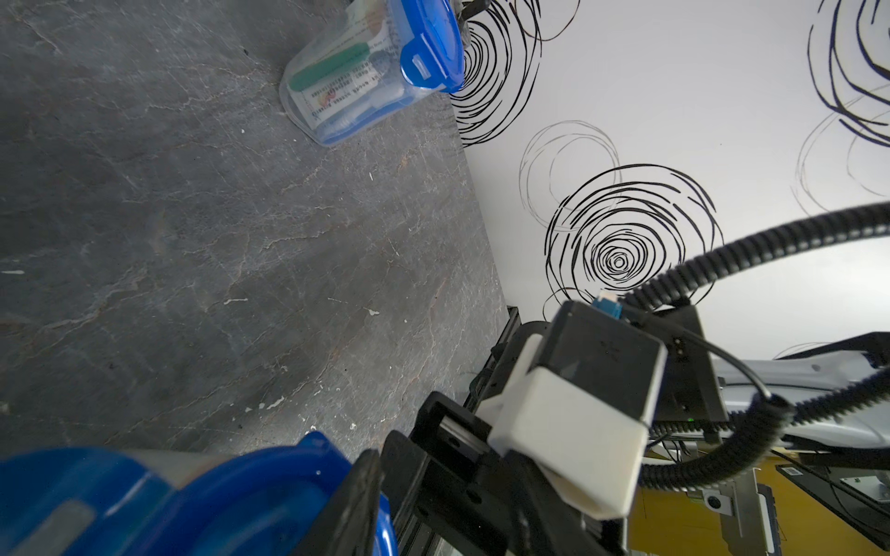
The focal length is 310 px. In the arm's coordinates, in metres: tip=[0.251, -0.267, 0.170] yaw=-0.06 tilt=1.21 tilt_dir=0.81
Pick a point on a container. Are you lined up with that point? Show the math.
Container: at (387, 53)
Going straight down, the gripper lands at: (442, 457)
Error right in the image: about 0.029 m, after correcting for the viewing angle (in raw pixels, the point is left of the landing spot)
Error up in the image: about 0.236 m
Image right, in the arm's axes = (cos(yaw), sin(yaw)) = (cos(-0.06), sin(-0.06)) = (0.998, -0.060)
Image up, in the arm's axes = (-sin(yaw), cos(yaw)) = (0.060, 0.998)
Move = error right * image right + error up * image up = 0.029 * (0.998, -0.060) + 0.236 * (0.060, 0.998) = (0.043, 0.234) m
Goal = tip + move = (0.251, -0.267) + (0.043, 0.234) = (0.294, -0.033) m
Length of the move = sqrt(0.043^2 + 0.234^2) = 0.238 m
Lined up (within 0.02 m)? 0.238 >= 0.02, so no
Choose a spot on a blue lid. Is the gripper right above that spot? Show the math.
Blue lid: at (431, 60)
Going straight down, the gripper lands at: (442, 457)
Error right in the image: about 0.042 m, after correcting for the viewing angle (in raw pixels, the point is left of the landing spot)
Error up in the image: about 0.224 m
Image right, in the arm's axes = (cos(yaw), sin(yaw)) = (cos(-0.06), sin(-0.06)) = (0.998, -0.060)
Image up, in the arm's axes = (-sin(yaw), cos(yaw)) = (0.060, 0.998)
Move = error right * image right + error up * image up = 0.042 * (0.998, -0.060) + 0.224 * (0.060, 0.998) = (0.055, 0.221) m
Goal = tip + move = (0.251, -0.267) + (0.055, 0.221) = (0.306, -0.046) m
Length of the move = sqrt(0.055^2 + 0.221^2) = 0.228 m
Lined up (within 0.02 m)? 0.228 >= 0.02, so no
